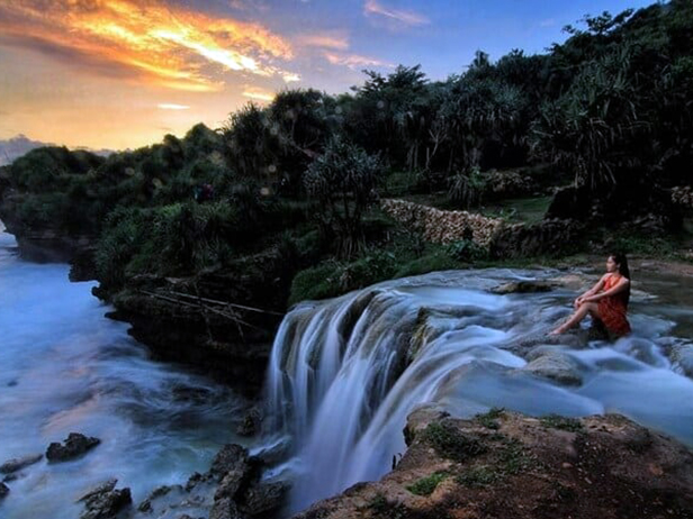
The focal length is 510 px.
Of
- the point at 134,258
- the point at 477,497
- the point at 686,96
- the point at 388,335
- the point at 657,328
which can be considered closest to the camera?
the point at 477,497

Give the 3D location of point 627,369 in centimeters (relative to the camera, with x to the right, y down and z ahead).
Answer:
(443, 173, 800)

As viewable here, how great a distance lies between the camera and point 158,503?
38.6ft

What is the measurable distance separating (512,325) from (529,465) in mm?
5845

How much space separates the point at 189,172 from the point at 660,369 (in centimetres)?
3727

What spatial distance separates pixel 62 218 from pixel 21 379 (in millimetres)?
27342

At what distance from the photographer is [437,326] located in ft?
33.7

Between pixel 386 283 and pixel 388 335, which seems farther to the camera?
pixel 386 283

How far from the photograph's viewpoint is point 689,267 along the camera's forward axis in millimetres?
14976

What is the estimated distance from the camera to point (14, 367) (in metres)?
22.2

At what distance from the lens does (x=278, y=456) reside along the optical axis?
43.8 ft

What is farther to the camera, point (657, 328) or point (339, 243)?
point (339, 243)

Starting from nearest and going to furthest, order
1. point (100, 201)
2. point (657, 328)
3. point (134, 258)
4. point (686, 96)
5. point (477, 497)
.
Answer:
point (477, 497) → point (657, 328) → point (686, 96) → point (134, 258) → point (100, 201)

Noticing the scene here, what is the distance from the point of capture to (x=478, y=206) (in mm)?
26302

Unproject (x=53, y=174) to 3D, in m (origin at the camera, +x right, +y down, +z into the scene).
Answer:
(-26.83, -7.78, 47.30)

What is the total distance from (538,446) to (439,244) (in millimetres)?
18859

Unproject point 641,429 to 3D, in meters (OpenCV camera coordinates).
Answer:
(3.31, 1.91, 5.68)

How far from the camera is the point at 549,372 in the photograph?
7446 mm

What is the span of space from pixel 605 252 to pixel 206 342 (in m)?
15.9

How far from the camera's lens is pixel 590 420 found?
587 cm

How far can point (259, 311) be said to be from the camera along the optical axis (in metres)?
20.7

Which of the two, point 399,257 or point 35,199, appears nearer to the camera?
point 399,257

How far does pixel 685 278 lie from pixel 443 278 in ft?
21.7
